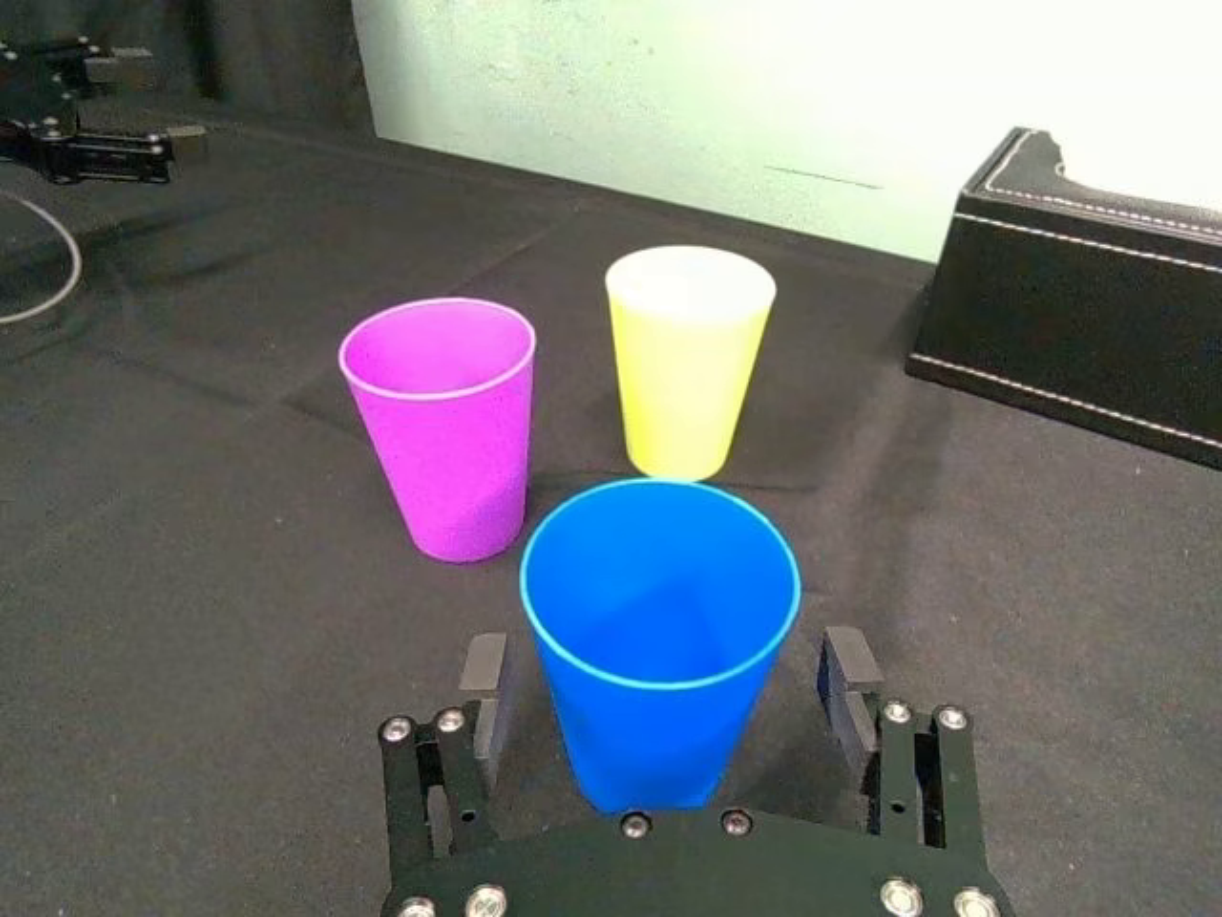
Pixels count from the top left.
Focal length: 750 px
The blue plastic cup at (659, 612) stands 8.2 centimetres high.
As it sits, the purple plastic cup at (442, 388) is 8.2 centimetres tall.
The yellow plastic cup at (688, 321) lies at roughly 25.9 centimetres from the camera.
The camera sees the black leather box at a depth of 32.8 centimetres.
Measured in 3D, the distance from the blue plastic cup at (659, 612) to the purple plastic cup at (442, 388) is 12.7 centimetres.
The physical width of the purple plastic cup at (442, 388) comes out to 5.3 centimetres.
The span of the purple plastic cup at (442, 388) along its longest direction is 9.3 centimetres.
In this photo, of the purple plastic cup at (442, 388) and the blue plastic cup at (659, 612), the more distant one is the purple plastic cup.
